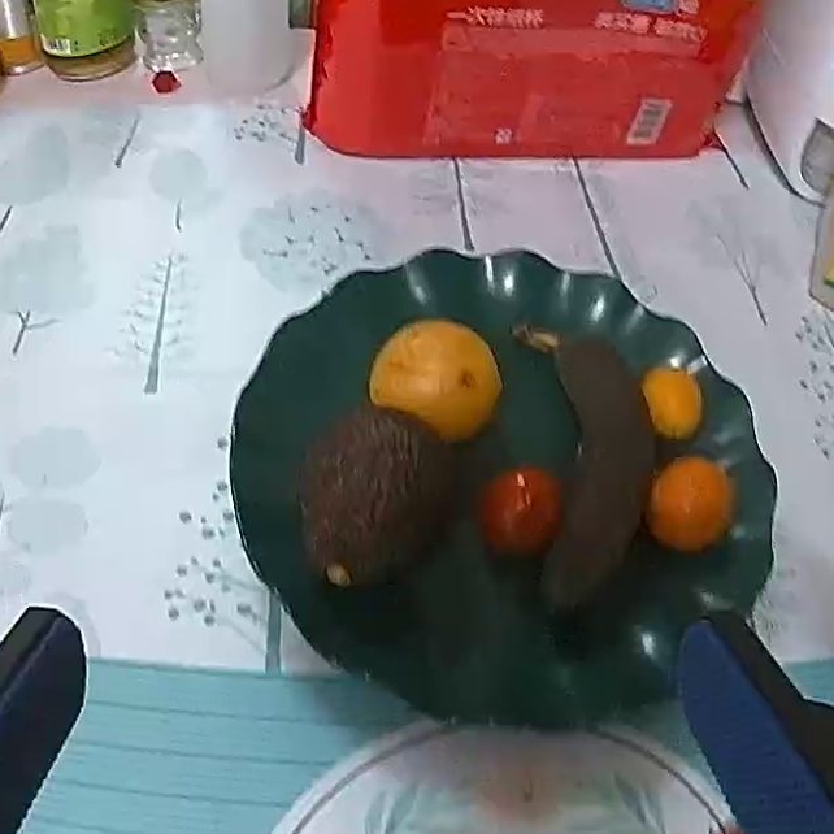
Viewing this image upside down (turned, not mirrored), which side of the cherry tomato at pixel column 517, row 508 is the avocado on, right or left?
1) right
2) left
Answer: 1) right
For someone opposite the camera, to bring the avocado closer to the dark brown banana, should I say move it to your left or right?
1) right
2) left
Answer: 2) left
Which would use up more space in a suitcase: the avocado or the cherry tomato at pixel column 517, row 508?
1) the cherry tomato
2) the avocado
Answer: 2) the avocado
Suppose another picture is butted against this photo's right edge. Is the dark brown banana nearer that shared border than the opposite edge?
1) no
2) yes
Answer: 2) yes
